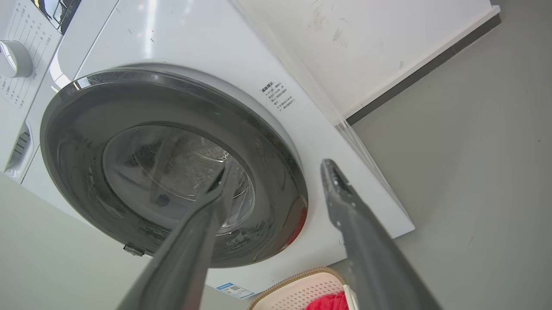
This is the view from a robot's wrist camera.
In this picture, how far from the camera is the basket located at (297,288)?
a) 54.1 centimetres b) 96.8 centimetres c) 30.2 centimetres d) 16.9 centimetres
a) 54.1 centimetres
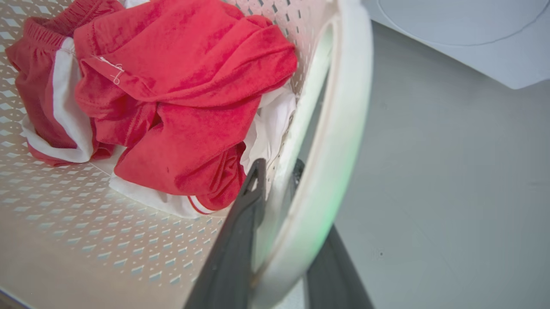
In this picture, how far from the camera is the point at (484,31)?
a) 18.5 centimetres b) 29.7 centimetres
a) 18.5 centimetres
